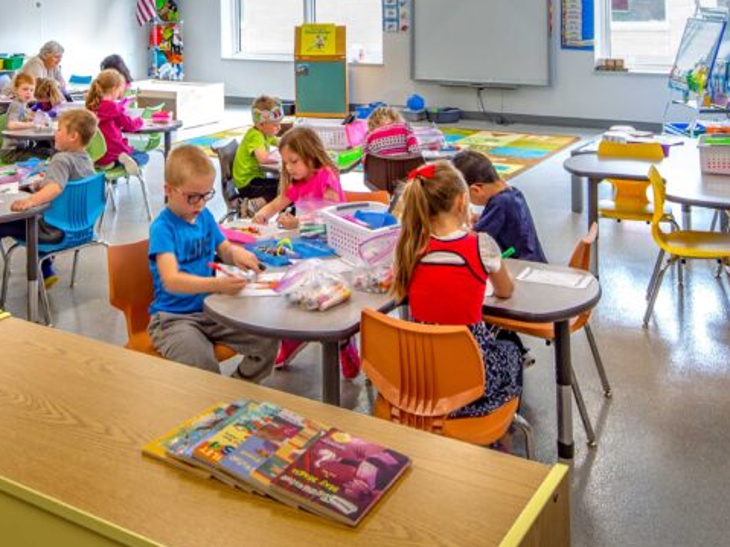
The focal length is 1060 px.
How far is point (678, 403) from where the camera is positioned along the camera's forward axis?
4.62 meters

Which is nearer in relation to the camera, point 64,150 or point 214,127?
point 64,150

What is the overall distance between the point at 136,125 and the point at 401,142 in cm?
228

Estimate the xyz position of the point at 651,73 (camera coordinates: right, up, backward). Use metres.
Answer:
(3.21, 2.28, -12.52)

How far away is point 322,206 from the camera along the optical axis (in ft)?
15.8

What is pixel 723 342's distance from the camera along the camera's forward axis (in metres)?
5.44

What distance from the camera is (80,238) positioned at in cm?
552

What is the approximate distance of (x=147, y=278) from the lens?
12.8 ft

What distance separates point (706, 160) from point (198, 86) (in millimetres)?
8155

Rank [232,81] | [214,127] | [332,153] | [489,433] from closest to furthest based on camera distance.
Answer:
1. [489,433]
2. [332,153]
3. [214,127]
4. [232,81]

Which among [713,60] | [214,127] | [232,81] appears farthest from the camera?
[232,81]

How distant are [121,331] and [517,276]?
7.56ft

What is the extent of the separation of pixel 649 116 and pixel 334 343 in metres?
10.1

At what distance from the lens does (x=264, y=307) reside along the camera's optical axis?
3.34m

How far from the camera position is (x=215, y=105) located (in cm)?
1358

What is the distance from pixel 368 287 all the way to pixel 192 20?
12.8 metres

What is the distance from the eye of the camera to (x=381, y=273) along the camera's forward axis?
359cm

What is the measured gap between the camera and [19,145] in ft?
24.4

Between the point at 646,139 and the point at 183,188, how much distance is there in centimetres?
439

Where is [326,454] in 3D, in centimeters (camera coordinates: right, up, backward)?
(-6, -27, -162)

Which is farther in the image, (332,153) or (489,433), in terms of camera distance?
(332,153)

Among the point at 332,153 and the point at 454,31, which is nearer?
the point at 332,153

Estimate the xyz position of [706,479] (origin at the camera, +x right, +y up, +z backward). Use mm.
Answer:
(1164, -708, -3900)
